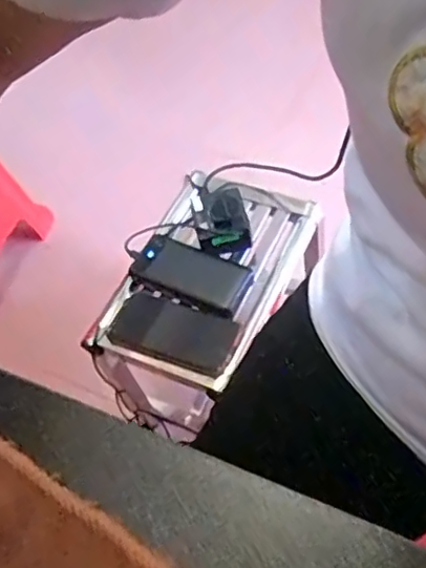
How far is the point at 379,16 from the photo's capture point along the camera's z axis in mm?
233

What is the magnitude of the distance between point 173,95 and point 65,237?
40.2 centimetres

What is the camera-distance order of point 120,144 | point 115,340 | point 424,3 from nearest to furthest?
point 424,3 → point 115,340 → point 120,144

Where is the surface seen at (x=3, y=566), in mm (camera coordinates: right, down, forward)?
(-75, 102, 231)

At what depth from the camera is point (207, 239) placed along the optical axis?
822mm

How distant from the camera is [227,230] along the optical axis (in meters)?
0.807

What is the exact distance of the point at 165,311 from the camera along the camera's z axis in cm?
79.7

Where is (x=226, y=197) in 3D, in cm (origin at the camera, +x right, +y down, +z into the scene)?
(1.8, -11.3, 80.8)

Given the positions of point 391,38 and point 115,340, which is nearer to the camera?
point 391,38

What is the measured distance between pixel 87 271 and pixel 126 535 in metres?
1.195

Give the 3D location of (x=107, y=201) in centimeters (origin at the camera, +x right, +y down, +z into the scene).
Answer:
(-23.5, -18.7, 140.7)

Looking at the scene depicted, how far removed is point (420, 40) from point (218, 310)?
0.576 meters

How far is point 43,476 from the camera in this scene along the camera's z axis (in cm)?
24.6

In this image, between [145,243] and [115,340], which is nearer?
[115,340]

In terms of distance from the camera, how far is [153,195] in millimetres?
1474

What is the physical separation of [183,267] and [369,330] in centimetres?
47.5

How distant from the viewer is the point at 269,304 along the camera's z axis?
0.804 m

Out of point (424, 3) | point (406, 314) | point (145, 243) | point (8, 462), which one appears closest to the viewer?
point (424, 3)

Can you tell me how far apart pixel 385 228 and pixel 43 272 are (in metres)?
1.075

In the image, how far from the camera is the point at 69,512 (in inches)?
9.33

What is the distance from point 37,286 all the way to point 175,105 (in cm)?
51.3

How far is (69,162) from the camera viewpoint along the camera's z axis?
1309 millimetres

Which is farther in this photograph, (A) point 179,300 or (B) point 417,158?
(A) point 179,300
